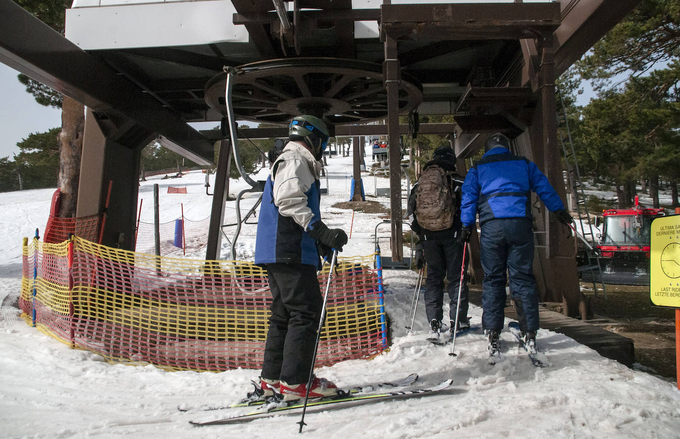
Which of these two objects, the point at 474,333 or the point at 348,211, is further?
the point at 348,211

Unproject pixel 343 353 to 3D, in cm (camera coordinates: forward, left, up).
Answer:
(406, -3, -122)

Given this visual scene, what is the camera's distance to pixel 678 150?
62.0ft

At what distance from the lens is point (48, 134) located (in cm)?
2700

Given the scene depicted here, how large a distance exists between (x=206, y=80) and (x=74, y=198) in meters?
4.13

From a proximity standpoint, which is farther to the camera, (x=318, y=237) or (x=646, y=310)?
(x=646, y=310)

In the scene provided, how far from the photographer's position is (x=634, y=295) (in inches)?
352

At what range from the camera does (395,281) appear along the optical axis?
7.71 meters

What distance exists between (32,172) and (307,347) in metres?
55.7

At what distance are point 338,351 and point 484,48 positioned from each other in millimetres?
4699

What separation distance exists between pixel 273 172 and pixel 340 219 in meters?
17.4

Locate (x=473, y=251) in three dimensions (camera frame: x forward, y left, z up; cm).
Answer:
(869, -261, -63)

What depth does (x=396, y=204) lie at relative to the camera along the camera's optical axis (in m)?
4.09

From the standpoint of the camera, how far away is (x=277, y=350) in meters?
3.00

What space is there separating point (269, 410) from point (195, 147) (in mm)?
6774

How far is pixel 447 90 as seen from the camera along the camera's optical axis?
26.4 feet

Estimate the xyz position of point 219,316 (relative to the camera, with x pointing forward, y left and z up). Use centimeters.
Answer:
(502, 136, -109)

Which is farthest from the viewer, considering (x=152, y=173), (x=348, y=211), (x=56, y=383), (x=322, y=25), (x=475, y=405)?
(x=152, y=173)

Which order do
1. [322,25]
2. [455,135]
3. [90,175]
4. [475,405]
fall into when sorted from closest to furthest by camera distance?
[475,405], [322,25], [90,175], [455,135]

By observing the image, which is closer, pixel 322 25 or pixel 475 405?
pixel 475 405

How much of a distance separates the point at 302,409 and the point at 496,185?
2267 mm

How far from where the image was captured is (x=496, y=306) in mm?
3607

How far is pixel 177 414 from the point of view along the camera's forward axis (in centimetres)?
280
